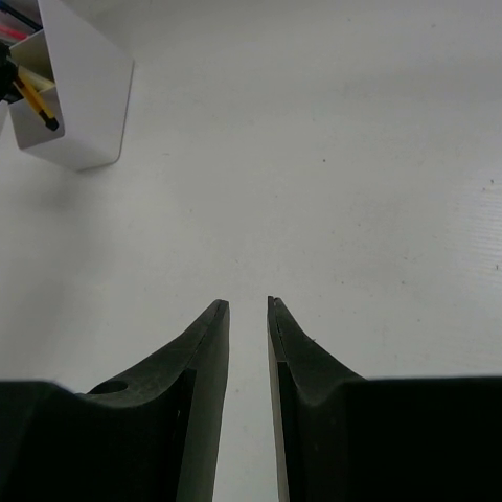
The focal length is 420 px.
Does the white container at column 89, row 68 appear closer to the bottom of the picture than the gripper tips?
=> no
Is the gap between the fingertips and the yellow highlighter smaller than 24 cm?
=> no
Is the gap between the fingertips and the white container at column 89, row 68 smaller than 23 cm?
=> no
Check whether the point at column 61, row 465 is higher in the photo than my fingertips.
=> no
